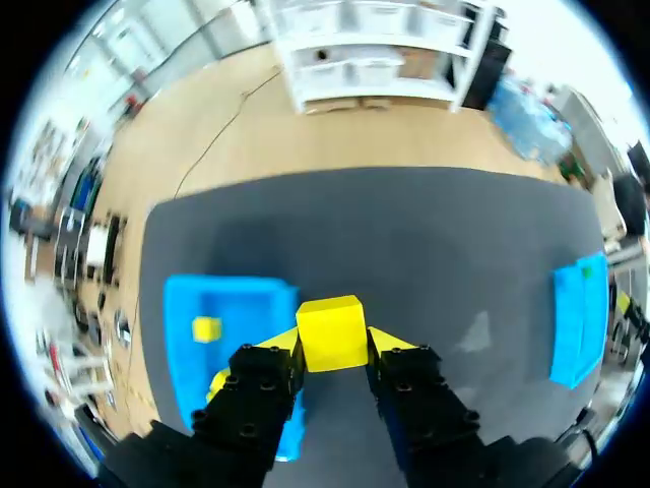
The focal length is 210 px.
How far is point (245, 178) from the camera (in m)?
1.17
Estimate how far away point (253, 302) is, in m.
0.27
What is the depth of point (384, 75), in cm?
96.1
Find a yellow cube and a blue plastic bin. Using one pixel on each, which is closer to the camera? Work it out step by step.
Yellow cube: pixel (330, 322), depth ~ 11.9 cm
Blue plastic bin: pixel (256, 309), depth ~ 26.4 cm
Compare the depths: 11.9 < 26.4
Closer: yellow cube
